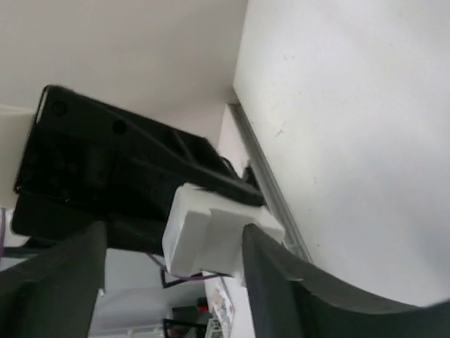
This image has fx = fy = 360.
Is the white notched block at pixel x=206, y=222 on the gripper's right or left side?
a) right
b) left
a

